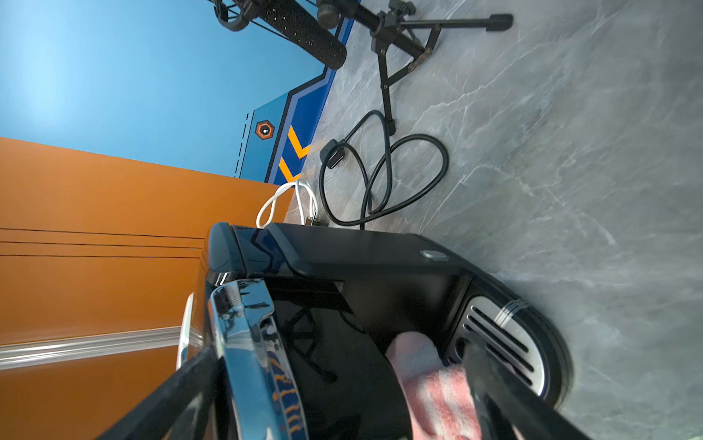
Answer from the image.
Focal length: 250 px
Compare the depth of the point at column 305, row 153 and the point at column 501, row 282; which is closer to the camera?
That would be the point at column 501, row 282.
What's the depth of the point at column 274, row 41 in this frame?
Maybe 0.514 metres.
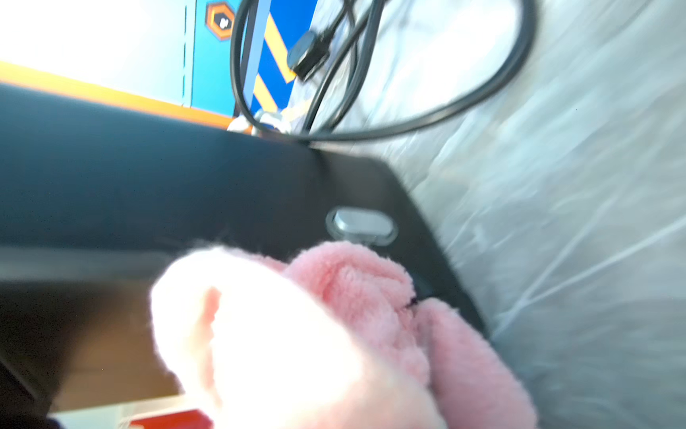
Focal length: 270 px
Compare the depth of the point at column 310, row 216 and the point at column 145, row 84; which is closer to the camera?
That would be the point at column 310, row 216.
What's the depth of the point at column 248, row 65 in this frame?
Maybe 0.431 metres.
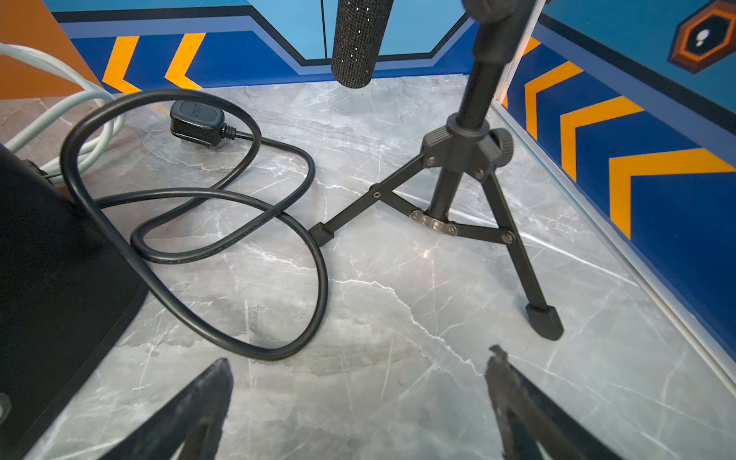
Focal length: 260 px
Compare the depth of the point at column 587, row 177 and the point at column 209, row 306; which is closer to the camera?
That would be the point at column 209, row 306.
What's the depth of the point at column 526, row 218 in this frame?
Maybe 0.227 metres.
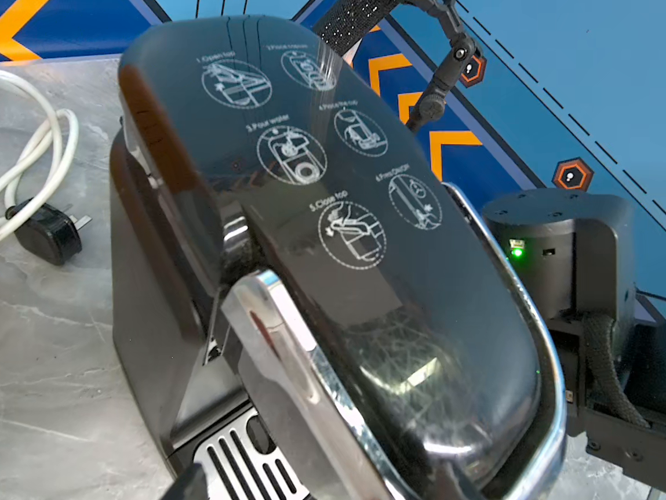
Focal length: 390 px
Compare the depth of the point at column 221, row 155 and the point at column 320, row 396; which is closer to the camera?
That would be the point at column 320, row 396.
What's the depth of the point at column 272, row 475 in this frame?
Maybe 0.278 metres.
